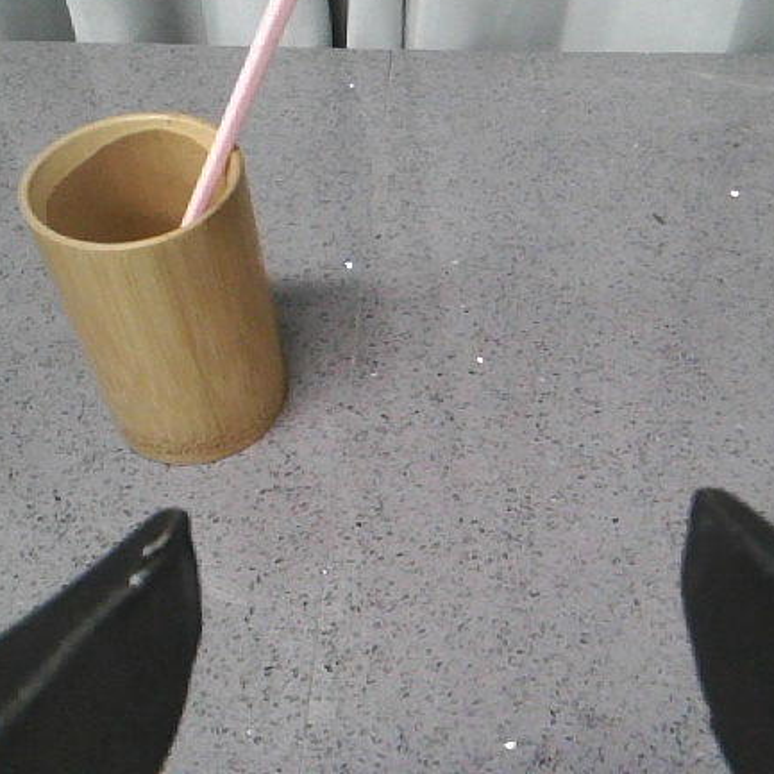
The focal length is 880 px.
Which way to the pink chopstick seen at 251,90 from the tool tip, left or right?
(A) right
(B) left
B
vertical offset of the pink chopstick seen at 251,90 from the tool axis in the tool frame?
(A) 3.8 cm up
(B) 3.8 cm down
A
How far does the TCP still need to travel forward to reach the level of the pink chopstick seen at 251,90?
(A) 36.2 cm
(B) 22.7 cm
B
